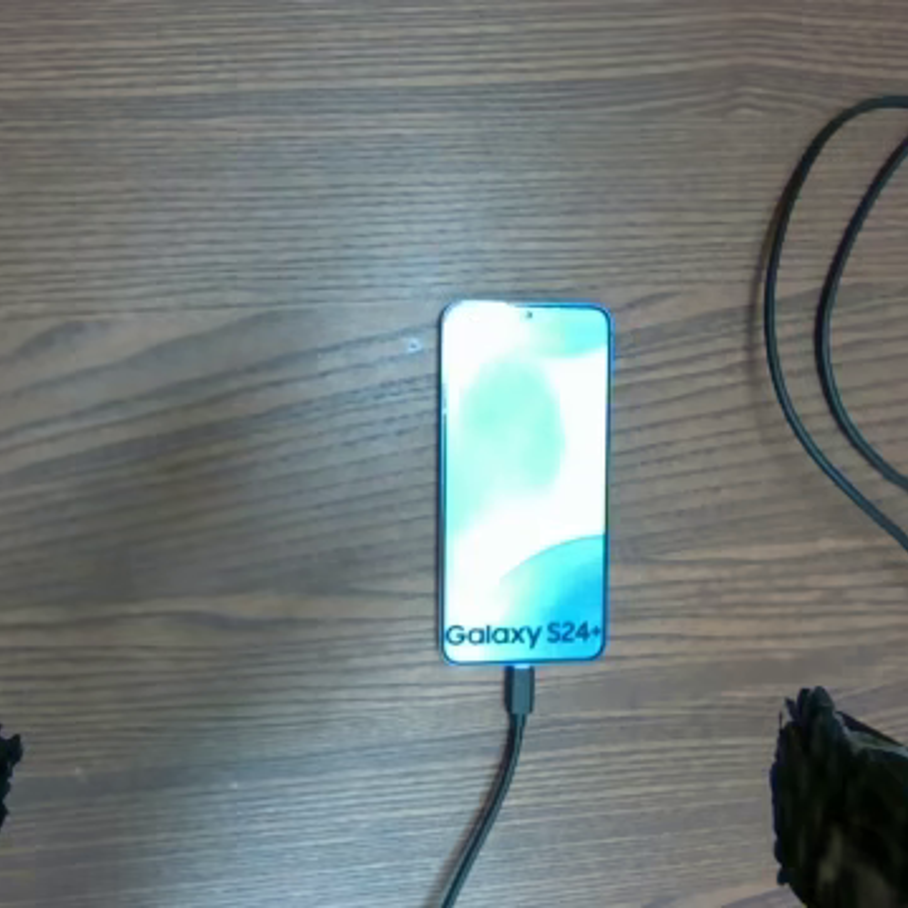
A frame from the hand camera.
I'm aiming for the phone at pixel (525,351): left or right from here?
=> right
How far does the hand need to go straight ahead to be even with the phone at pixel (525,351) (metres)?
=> 0.268m
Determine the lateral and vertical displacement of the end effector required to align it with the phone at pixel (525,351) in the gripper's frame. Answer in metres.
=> right 0.054m, then down 0.044m
